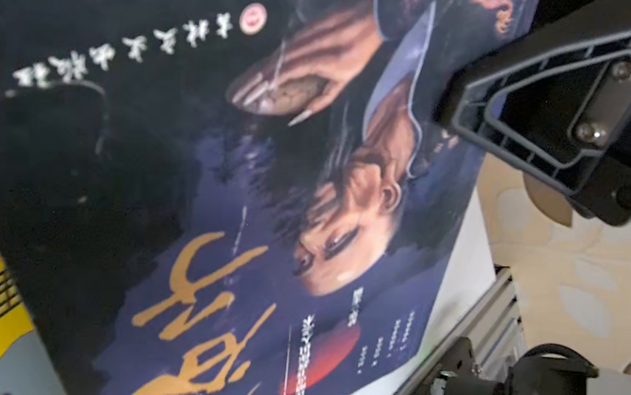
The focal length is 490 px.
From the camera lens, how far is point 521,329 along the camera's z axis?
79.6 cm

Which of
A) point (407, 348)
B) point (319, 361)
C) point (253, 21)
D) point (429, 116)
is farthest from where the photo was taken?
point (407, 348)

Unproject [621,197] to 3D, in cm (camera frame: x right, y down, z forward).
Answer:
(11.3, -0.1, 19.9)

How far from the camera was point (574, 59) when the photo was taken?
0.164 m

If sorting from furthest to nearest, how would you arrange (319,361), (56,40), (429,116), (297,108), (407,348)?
1. (407,348)
2. (319,361)
3. (429,116)
4. (297,108)
5. (56,40)

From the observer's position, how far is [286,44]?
0.102m

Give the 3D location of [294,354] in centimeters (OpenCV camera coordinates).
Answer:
(-0.9, 5.2, 18.6)

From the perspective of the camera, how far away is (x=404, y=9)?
0.119 meters

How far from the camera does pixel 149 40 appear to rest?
0.083 metres

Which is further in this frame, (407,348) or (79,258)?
(407,348)

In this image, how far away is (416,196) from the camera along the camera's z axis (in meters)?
0.176

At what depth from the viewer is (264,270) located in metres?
0.146

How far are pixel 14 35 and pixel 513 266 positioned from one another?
816 mm

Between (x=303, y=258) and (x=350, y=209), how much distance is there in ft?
0.066

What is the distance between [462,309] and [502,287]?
0.149 meters

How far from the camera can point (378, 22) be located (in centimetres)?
11.6

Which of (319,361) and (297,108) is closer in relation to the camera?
(297,108)

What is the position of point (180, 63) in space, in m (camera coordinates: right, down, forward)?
(-0.026, -0.024, 0.089)

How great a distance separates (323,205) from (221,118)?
5.1cm

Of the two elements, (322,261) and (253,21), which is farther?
(322,261)

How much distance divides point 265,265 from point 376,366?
0.381 ft

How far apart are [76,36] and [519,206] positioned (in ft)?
2.555

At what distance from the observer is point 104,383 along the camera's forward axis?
0.130 metres
